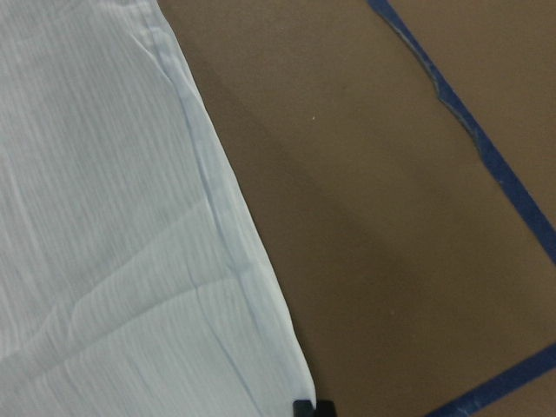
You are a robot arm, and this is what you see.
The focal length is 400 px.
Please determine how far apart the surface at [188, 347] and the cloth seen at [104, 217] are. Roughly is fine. 91 mm
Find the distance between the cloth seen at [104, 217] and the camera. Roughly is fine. 240 mm
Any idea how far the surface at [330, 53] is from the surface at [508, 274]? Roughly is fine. 155 mm
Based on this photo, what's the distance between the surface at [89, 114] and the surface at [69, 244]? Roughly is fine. 82 mm
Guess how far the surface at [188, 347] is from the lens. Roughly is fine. 222 mm
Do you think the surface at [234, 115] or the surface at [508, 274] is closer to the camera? the surface at [508, 274]
